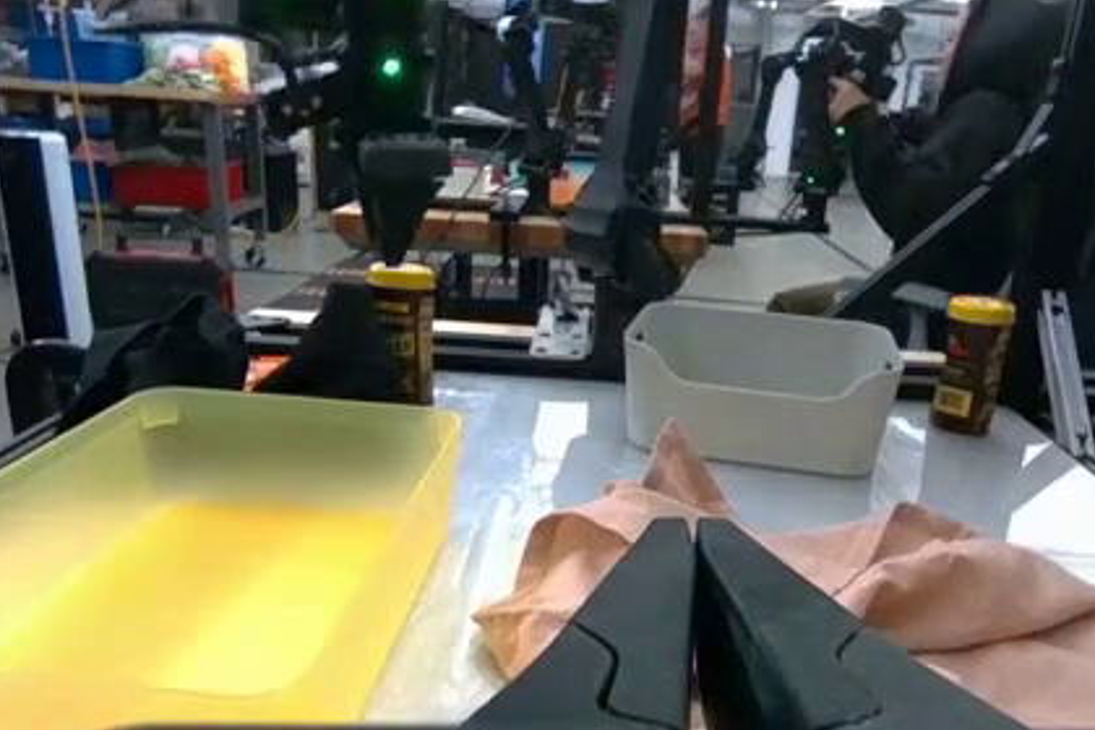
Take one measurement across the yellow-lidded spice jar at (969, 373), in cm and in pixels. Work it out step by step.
Real size: about 11.0 cm
Edge pixels: (960, 430), (983, 299)
Size in pixels = sqrt((983 - 960)^2 + (430 - 299)^2) = 133 px
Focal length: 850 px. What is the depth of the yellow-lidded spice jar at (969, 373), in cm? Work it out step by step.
Depth = focal length * real size / size in pixels = 850 * 11.0 / 133 = 70.3 cm
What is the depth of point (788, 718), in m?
0.07
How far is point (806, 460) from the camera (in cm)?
60.1
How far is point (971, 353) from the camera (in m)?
0.67
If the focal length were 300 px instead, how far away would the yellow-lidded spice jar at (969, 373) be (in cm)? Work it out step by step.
Depth = focal length * real size / size in pixels = 300 * 11.0 / 133 = 24.8 cm
